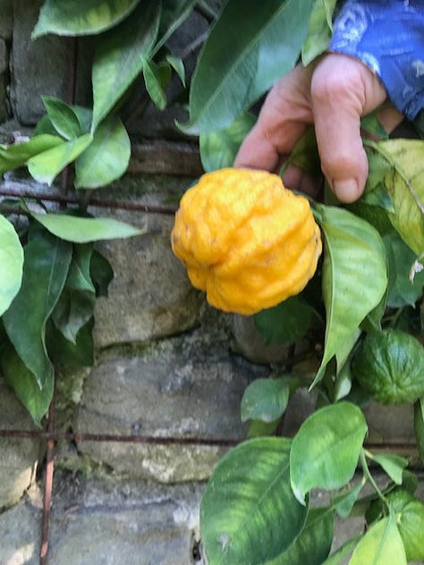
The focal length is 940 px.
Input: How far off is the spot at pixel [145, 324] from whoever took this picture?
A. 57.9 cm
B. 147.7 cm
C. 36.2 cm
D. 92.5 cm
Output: A
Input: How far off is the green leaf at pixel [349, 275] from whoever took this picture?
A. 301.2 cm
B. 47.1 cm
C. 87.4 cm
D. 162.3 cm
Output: B
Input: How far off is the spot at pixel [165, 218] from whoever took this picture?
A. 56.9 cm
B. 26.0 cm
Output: A
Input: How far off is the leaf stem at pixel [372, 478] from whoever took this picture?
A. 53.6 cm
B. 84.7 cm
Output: A
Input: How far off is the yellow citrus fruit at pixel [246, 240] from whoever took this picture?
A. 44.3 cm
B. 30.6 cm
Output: A
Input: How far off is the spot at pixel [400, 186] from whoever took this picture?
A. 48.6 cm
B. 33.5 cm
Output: A
